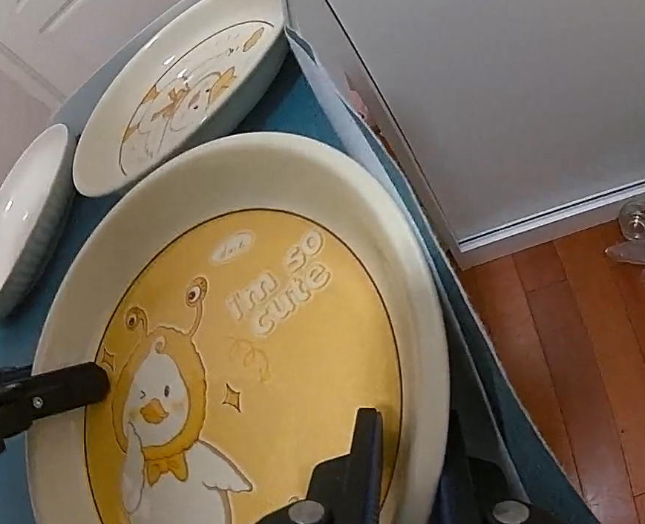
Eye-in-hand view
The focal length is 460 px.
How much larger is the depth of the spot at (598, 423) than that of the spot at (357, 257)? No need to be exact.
~498 millimeters

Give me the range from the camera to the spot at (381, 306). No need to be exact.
~136 millimeters

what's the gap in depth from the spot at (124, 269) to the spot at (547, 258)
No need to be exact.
~613 millimeters

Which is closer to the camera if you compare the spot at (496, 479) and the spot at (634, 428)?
The spot at (496, 479)

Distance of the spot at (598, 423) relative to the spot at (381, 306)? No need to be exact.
~730 millimeters

